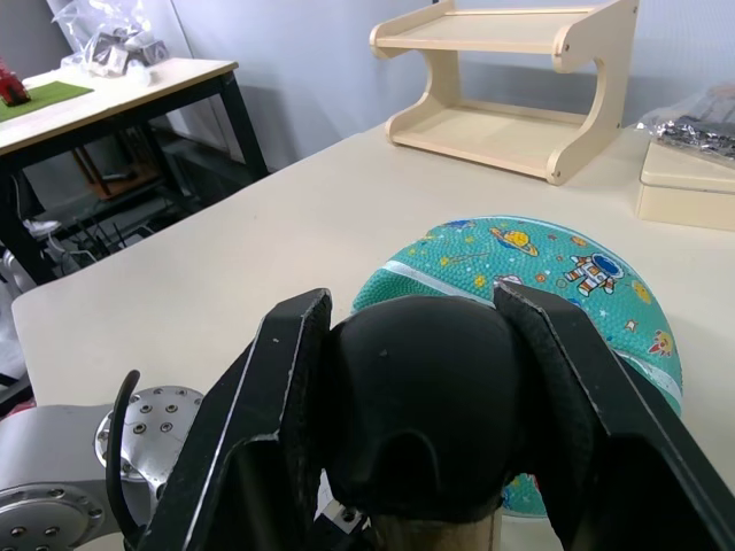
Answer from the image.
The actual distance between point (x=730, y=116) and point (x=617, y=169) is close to 11.7 cm.
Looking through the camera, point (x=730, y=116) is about 46.6 cm away.
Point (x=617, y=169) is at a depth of 54.9 cm.
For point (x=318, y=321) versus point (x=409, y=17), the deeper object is point (x=409, y=17).
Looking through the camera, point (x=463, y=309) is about 7.8 cm away.
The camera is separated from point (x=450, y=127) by 72.7 cm.
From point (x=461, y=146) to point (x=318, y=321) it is 61.3 cm.
